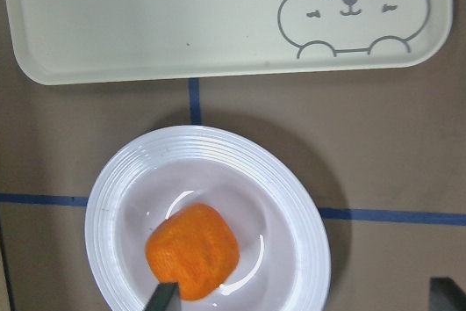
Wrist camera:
gripper move toward the tray @ <113, 5> (cm): left by 15.1, up by 15.8, forward by 21.0
end effector to the round plate @ <268, 303> axial (cm): 18.9
range to the orange @ <193, 249> from gripper tips (cm): 17.7
the round plate @ <268, 303> in-plane TCP correction (cm): left by 1.6, down by 10.2
